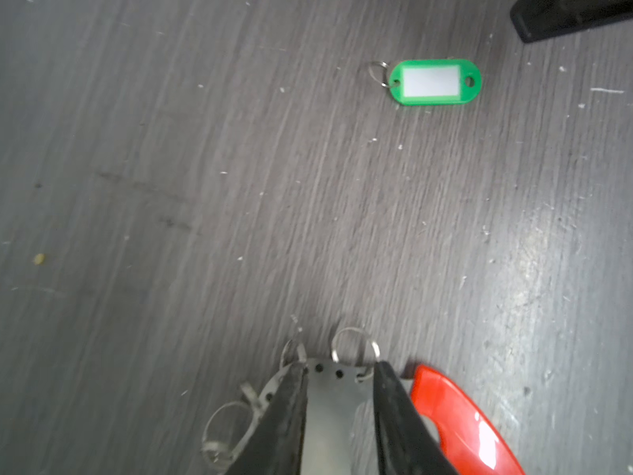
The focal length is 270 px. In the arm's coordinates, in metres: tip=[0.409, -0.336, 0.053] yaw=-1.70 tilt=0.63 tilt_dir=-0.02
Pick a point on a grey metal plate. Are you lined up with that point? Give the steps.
Grey metal plate: pixel (333, 395)
Going straight down, the gripper lands at: (342, 350)
Offset right in the image ≈ -0.005 m
Offset up in the image ≈ -0.019 m
Image right, in the arm's axes = (cos(yaw), sin(yaw)) = (cos(-1.70), sin(-1.70)) = (-0.129, -0.992)
Image up, in the arm's axes = (-sin(yaw), cos(yaw)) = (0.992, -0.129)
Move = offset right · image right + offset up · image up = -0.005 · (-0.129, -0.992) + (-0.019) · (0.992, -0.129) = (-0.018, 0.007) m
Target = tip + move = (0.409, -0.336) + (-0.018, 0.007) = (0.391, -0.329) m
Distance to move = √((-0.018)² + 0.007²) = 0.019 m
Lined up (within 0.02 m)? 0.019 < 0.02, so yes
